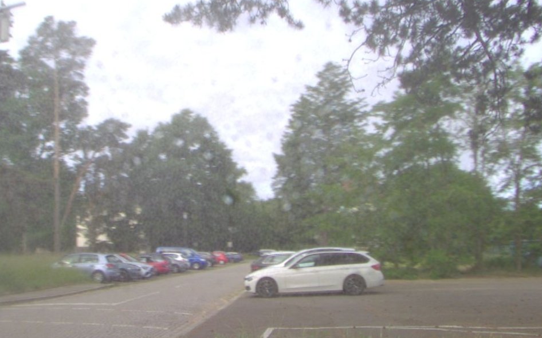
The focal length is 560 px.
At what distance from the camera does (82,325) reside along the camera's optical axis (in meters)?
10.8

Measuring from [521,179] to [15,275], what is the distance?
864 inches

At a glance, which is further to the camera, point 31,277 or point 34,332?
point 31,277

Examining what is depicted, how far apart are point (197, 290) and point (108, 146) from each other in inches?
2388

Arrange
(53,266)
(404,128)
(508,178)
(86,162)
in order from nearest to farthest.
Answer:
(53,266), (404,128), (508,178), (86,162)

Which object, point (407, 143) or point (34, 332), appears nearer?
point (34, 332)

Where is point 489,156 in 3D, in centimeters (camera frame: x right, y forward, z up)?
(1155, 3286, 45)

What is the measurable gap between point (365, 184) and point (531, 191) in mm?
7342

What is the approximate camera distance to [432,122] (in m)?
30.4

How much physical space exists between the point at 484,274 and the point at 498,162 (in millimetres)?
5022

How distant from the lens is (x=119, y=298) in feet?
56.1

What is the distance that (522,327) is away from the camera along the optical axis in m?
10.6

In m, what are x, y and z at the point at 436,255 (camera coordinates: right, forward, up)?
(6.86, 24.83, -3.57)

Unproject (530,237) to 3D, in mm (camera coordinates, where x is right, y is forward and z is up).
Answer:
(11895, 28143, -3212)

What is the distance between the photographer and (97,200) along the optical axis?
7654cm

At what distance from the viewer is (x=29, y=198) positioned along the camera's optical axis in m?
28.9

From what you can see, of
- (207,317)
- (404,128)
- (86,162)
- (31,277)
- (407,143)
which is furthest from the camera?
(86,162)

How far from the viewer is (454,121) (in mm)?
31984

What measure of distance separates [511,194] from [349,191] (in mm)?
6917

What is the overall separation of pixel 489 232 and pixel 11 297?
2286 cm

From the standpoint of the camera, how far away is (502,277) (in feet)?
87.5

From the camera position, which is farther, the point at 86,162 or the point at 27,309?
the point at 86,162

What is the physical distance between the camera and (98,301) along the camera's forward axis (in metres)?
16.0
